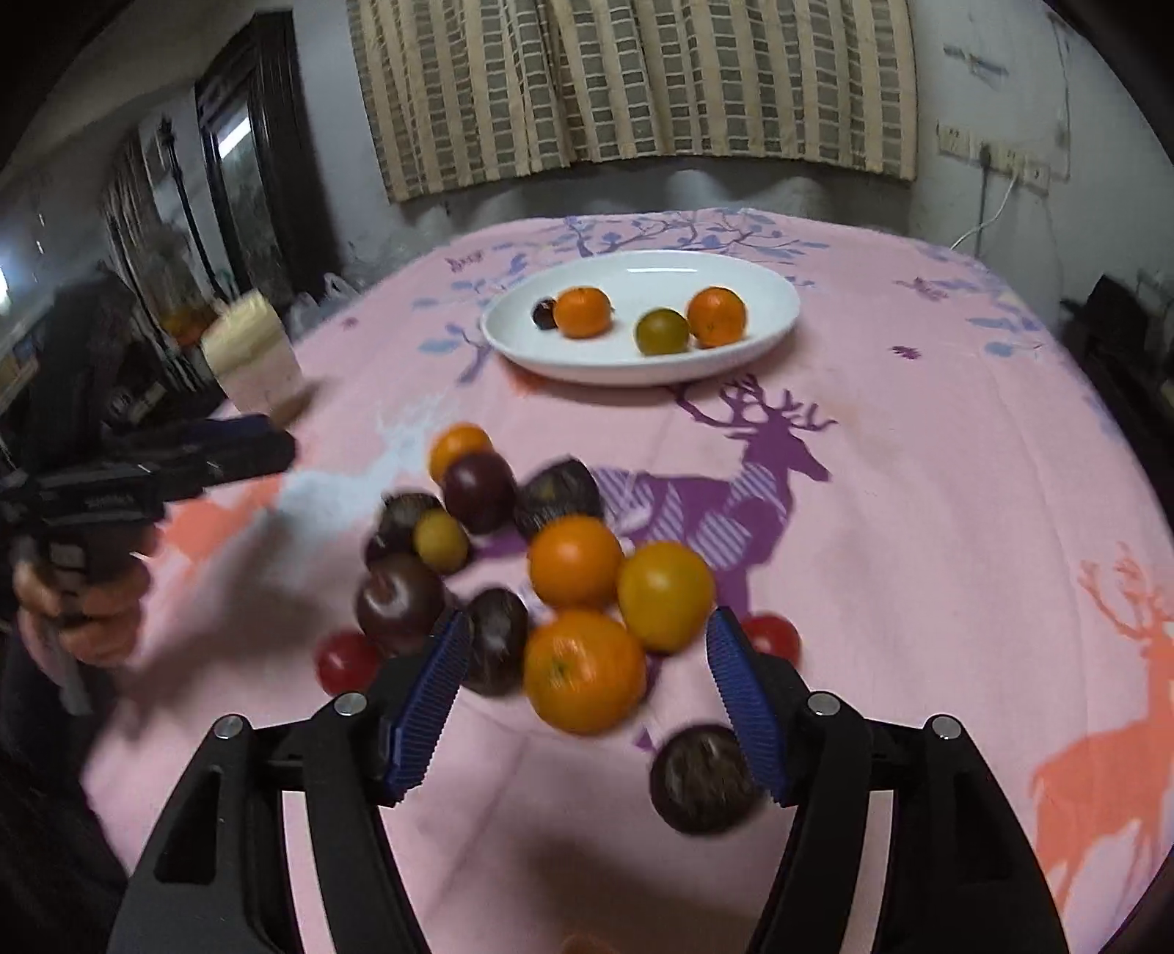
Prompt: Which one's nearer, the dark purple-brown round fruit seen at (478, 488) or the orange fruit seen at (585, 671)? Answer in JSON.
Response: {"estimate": "orange fruit"}

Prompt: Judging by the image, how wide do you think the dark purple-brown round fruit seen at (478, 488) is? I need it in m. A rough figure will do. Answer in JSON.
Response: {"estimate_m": 0.04}

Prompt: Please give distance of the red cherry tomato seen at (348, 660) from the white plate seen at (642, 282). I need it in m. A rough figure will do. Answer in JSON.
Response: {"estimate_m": 0.40}

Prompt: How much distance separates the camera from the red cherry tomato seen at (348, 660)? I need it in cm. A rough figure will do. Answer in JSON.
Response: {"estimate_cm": 15}

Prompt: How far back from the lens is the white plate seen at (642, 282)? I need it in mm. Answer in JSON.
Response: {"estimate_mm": 399}

